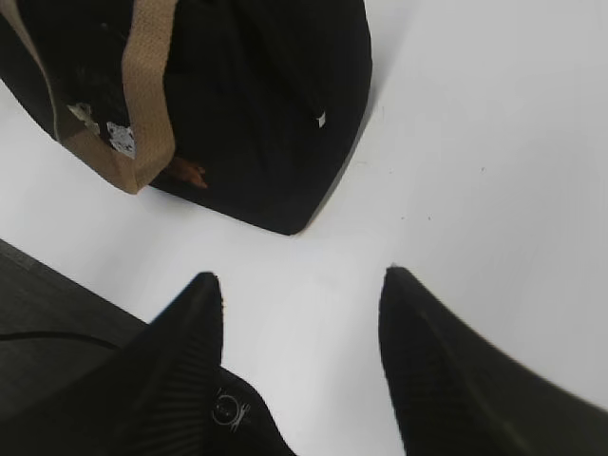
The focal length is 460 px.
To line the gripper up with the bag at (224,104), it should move 1.4 inches to the left and 1.0 inches up.
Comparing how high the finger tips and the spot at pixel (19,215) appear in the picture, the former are lower.
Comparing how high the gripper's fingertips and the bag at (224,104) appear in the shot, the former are lower.
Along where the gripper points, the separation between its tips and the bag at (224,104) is 5.3 inches.
